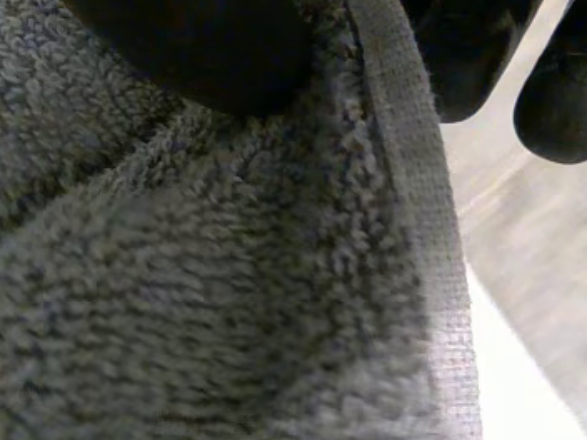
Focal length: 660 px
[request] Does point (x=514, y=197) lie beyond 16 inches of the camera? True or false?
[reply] true
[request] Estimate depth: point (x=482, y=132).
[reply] approx. 28.7 inches
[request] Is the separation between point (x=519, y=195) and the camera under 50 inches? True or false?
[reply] true
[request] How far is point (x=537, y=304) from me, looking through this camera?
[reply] approx. 27.5 inches
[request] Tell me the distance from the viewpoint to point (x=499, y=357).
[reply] approx. 26.5 inches
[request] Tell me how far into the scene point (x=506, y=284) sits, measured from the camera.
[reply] approx. 28.4 inches
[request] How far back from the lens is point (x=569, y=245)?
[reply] approx. 26.4 inches
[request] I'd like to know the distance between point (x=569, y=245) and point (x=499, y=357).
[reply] approx. 5.4 inches
